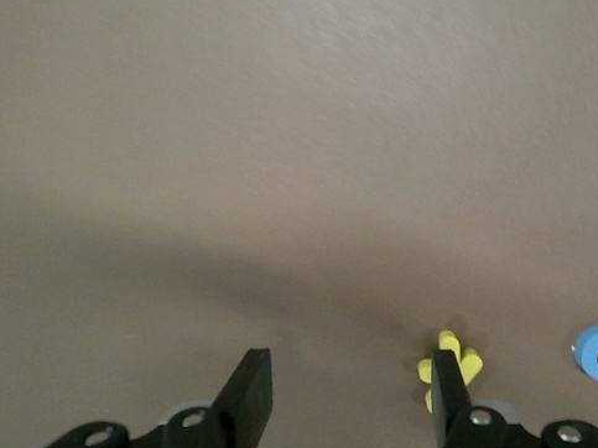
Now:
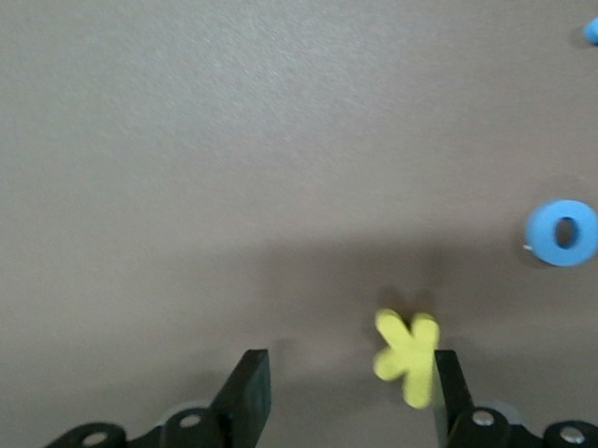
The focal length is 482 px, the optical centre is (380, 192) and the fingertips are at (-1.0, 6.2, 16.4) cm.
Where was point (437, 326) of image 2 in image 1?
[481, 364]
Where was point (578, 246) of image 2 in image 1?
out of view
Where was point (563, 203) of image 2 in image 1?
out of view
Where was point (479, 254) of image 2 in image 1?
[537, 332]
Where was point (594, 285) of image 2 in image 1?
out of view
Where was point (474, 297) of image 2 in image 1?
[516, 359]
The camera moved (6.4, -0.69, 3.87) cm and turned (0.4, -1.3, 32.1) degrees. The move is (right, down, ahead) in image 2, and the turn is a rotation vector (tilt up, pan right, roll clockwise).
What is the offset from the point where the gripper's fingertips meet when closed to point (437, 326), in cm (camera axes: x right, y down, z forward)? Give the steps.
Same point in image 1: (481, 364)
Lens distortion: small
With the camera's turn undone = (481, 364) rotated by (-0.4, 1.3, -32.1) degrees = (570, 285)
Parallax in x = 570 − 437 = 133 px
Pixels from centre = 570 − 380 = 190 px
Depth = (focal length × move right − pixels from centre × move ahead) ÷ parallax = (482 × 6.4 − 190 × 3.87) ÷ 133 = (3084.8 − 735.3) ÷ 133 = 2349.5 ÷ 133 = 17.7 cm
Right of the camera = (x − centre x) × depth ÷ focal length = (437 − 380) × 17.7 ÷ 482 = 2.1 cm
Down from the camera = (y − centre y) × depth ÷ focal length = (326 − 192) × 17.7 ÷ 482 = 4.9 cm
From the fingertips = (right, down, depth) − fingertips = (2.1, 4.9, 17.7) − (-1.0, 6.2, 16.4) = (3.1, -1.3, 1.3) cm
Would the fingertips close on that exact spot? maybe
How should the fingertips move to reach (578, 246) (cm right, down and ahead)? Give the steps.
Same point in image 1: out of view, so can't triangulate
Estimated depth ≈ 17.4 cm
Right of the camera = (x − centre x) × depth ÷ focal length = (578 − 380) × 17.4 ÷ 482 = 7.1 cm
Down from the camera = (y − centre y) × depth ÷ focal length = (246 − 192) × 17.4 ÷ 482 = 1.9 cm
From the fingertips = (right, down, depth) − fingertips = (7.1, 1.9, 17.4) − (-1.0, 6.2, 16.4) = (8.1, -4.3, 1.0) cm
Would the fingertips close on that exact spot? no
